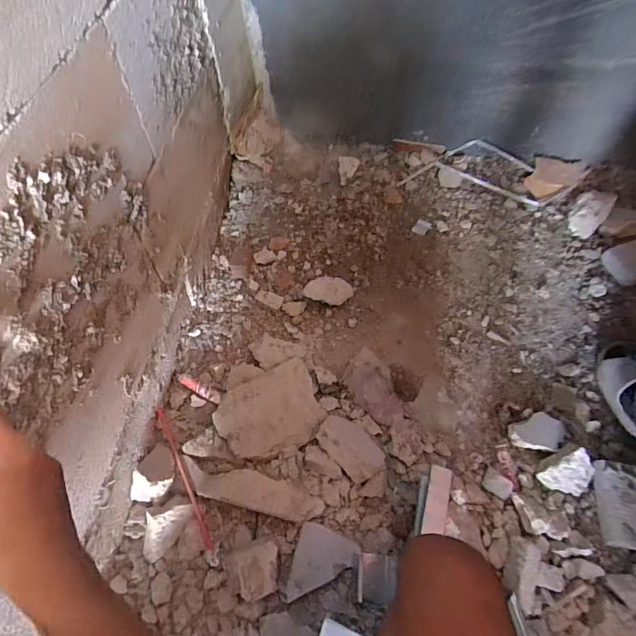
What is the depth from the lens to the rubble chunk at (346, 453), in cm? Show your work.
Edge pixels: (324, 420), (376, 474)
True span parallel to the image plane ≈ 13.6 cm
Span in the image = sqrt((376 - 324)^2 + (474 - 420)^2) = 75 px
Focal length ≈ 400 px
Distance from the camera = focal length * true span / span in the image = 400 * 13.6 / 75 = 72.5 cm
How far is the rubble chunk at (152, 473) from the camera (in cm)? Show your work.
Edge pixels: (168, 448), (132, 501)
True span parallel to the image plane ≈ 10.9 cm
Span in the image = sqrt((168 - 132)^2 + (501 - 448)^2) = 64 px
Distance from the camera = focal length * true span / span in the image = 400 * 10.9 / 64 = 68.1 cm
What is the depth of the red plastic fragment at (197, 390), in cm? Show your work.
Edge pixels: (177, 376), (220, 400)
True span parallel to the image plane ≈ 9.9 cm
Span in the image = sqrt((220 - 177)^2 + (400 - 376)^2) = 49 px
Distance from the camera = focal length * true span / span in the image = 400 * 9.9 / 49 = 80.8 cm
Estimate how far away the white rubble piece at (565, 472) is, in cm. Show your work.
Edge pixels: (535, 473), (594, 473)
True span parallel to the image plane ≈ 10.7 cm
Span in the image = 594 - 535 = 59 px
Distance from the camera = focal length * true span / span in the image = 400 * 10.7 / 59 = 72.5 cm
